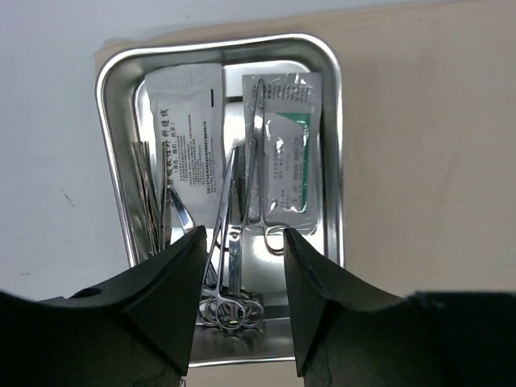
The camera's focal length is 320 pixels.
(1) What's the minimum gripper opening that fits around the white packet at 185,93 (cm)?
Solution: roughly 5.2 cm
(2) How long is the white packet at 185,93 (cm)?
Solution: roughly 10.8 cm
(3) Find the distance between the beige cloth and the camera. Use cm.
Solution: roughly 23.2 cm
